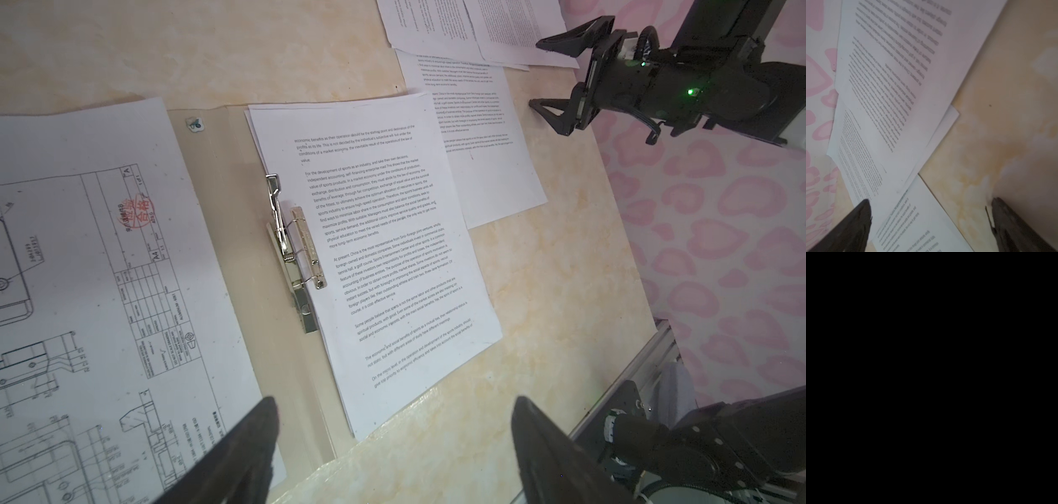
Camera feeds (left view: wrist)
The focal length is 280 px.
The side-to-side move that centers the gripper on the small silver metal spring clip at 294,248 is 0.086 metres to the left.
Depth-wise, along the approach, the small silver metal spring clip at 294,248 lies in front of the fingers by 0.167 metres.
